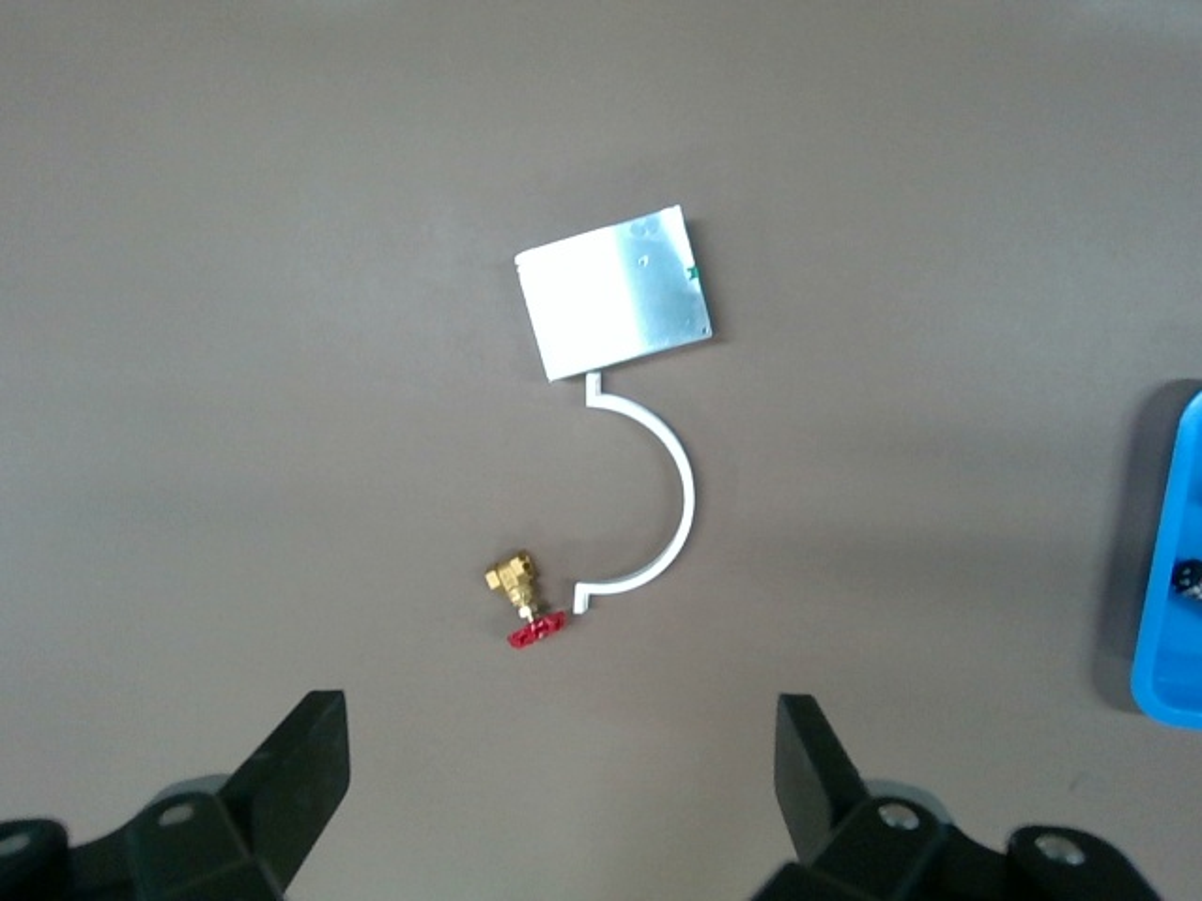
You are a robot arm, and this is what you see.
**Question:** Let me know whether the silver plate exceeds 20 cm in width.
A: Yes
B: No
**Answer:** B: No

